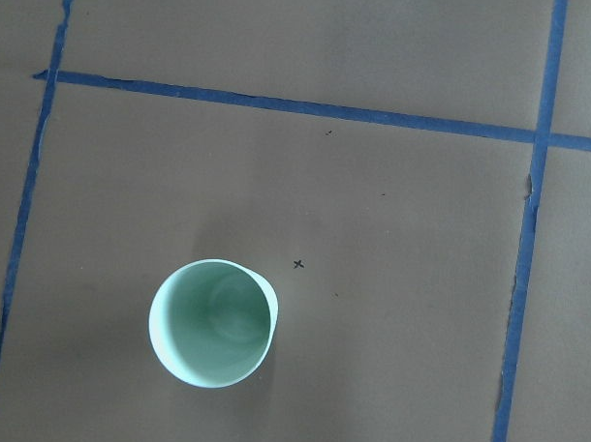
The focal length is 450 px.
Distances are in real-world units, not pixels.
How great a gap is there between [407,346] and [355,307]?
48 mm

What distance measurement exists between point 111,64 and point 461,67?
0.284 meters

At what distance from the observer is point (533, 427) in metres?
0.320

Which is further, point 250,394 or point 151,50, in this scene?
point 151,50

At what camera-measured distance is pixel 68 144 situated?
377 millimetres

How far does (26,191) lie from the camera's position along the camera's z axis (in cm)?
37.9

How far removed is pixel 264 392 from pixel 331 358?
5.8cm

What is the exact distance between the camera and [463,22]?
345 mm

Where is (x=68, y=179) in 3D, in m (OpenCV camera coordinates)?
(-0.189, -0.035, 0.375)

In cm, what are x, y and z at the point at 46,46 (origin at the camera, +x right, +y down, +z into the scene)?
(-21.4, -15.0, 38.6)

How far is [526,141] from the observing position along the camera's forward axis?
334 millimetres

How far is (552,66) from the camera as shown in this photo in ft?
1.099

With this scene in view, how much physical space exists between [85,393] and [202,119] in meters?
0.240

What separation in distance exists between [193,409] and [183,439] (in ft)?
0.080

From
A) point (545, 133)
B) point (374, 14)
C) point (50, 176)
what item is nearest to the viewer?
point (545, 133)

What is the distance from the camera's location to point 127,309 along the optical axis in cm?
36.1

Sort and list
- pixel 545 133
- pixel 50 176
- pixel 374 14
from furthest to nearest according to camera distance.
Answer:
pixel 50 176, pixel 374 14, pixel 545 133

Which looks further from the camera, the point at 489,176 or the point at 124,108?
the point at 124,108

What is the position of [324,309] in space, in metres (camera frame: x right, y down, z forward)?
(0.022, 0.068, 0.343)

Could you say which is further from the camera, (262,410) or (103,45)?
(103,45)

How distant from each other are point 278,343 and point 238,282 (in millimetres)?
56

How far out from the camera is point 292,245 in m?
0.349

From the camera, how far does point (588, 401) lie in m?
0.317
